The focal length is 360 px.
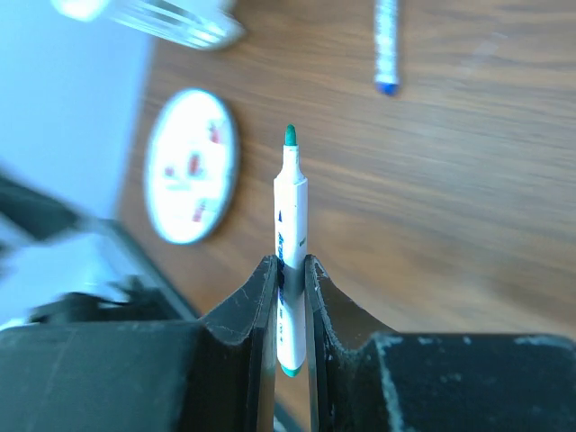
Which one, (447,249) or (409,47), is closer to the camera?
(447,249)

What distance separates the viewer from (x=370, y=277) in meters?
0.29

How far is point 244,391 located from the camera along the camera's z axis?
5.8 cm

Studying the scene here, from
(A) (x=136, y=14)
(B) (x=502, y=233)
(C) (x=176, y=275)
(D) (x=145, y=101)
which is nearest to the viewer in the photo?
(B) (x=502, y=233)

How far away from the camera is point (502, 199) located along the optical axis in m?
0.23

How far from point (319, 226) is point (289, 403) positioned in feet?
0.58

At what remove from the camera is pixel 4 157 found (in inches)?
22.61

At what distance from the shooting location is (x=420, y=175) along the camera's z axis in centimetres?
26.5

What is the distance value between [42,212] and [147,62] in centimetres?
55.9

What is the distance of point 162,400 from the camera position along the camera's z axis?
0.100 ft

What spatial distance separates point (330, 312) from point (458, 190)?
0.20 meters

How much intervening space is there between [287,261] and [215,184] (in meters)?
0.33

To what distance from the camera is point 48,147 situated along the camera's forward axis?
0.61 meters

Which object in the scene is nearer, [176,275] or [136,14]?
[136,14]

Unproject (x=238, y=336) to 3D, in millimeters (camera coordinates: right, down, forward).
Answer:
(-11, 22, 69)

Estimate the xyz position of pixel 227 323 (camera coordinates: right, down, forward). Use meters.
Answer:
(-0.015, 0.023, 0.079)

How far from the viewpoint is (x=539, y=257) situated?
21.0 centimetres
